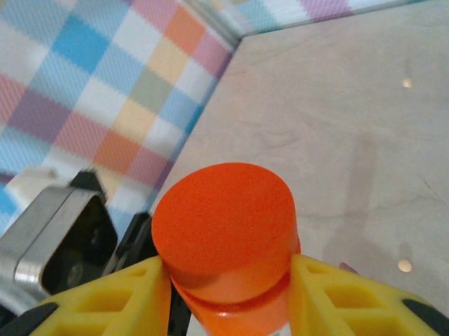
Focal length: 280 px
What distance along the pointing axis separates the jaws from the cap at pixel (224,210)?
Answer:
~9 millimeters
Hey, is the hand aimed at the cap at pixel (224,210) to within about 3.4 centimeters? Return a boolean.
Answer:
true
